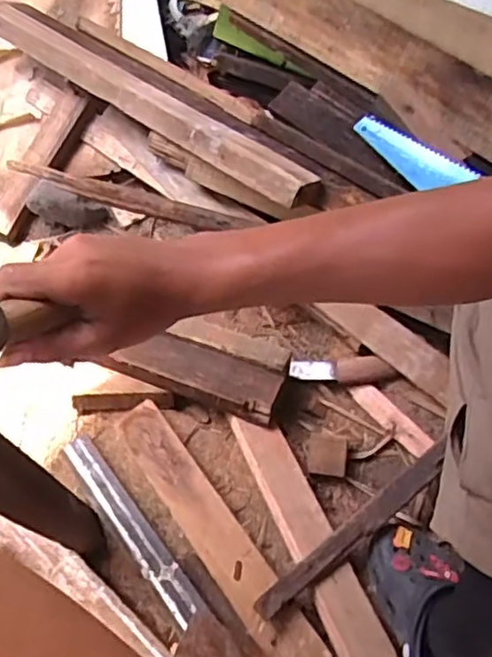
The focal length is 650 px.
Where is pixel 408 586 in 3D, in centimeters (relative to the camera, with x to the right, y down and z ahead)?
(18.4, 29.0, 75.9)

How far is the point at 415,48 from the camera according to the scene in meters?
0.957

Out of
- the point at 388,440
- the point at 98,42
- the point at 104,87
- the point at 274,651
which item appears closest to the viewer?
the point at 274,651

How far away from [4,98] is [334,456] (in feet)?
2.947

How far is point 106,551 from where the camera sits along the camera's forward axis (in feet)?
2.806

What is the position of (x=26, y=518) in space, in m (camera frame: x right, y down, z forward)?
(-0.213, 0.181, 0.633)

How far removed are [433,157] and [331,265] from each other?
0.551m

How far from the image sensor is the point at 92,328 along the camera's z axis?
392mm

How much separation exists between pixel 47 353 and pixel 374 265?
208mm

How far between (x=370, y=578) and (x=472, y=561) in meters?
0.174

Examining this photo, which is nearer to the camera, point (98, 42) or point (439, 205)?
point (439, 205)

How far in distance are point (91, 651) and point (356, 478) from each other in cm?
73.8

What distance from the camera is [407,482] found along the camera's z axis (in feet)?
2.698

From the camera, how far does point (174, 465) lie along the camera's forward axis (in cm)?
86.7

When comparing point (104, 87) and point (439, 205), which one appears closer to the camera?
point (439, 205)

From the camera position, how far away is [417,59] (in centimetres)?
95.9

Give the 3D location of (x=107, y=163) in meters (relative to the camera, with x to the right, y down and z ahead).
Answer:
(-0.240, -0.288, 1.099)

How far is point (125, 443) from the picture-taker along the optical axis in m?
0.920

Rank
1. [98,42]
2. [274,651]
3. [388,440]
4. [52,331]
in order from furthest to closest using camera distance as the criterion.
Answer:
[98,42]
[388,440]
[274,651]
[52,331]

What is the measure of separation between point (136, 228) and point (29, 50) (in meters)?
0.357

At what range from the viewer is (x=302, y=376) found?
0.952m

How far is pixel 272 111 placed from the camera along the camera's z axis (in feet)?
3.301

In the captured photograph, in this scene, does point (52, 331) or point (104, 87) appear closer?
point (52, 331)
